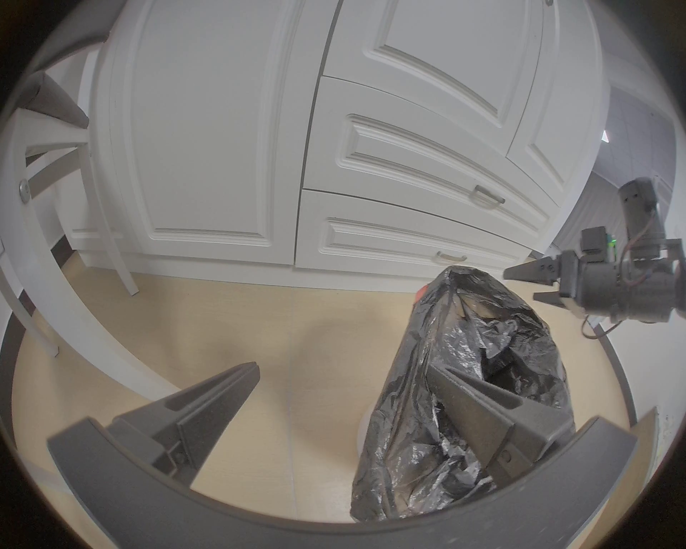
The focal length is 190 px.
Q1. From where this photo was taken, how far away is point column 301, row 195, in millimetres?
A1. 309 millimetres

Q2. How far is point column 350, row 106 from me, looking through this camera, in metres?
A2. 0.216 metres

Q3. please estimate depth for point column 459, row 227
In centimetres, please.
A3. 39.6 centimetres

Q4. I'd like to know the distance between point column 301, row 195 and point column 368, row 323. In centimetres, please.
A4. 32.9 centimetres

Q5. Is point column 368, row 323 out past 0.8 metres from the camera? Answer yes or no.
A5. No

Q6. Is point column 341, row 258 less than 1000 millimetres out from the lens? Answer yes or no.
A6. Yes

